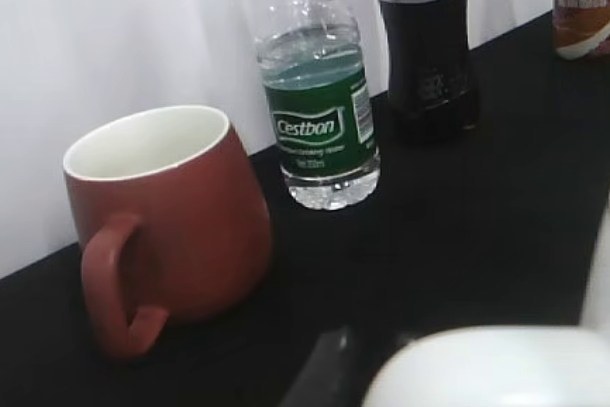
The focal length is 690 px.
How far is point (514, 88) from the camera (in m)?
0.475
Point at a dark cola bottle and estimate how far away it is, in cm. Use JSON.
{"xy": [423, 9], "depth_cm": 38.5}
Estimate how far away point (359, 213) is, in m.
0.365
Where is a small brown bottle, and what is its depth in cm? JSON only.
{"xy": [592, 3], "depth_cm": 47.2}
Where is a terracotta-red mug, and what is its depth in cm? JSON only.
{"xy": [166, 221], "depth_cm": 27.7}
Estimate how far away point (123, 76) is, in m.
0.393
